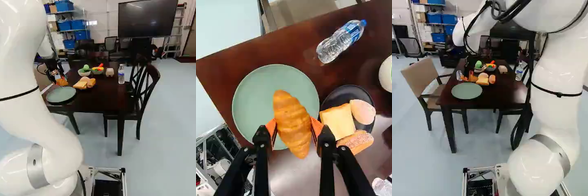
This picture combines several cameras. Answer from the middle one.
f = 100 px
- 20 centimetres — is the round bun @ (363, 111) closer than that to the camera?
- no
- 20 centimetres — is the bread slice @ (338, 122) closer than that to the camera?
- no
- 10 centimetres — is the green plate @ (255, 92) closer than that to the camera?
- no
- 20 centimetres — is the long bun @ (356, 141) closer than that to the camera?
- no
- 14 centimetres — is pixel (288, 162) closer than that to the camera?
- no
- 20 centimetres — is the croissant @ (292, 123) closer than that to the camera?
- yes
